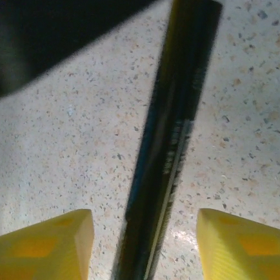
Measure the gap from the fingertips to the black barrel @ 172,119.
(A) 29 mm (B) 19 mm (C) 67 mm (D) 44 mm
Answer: (D) 44 mm
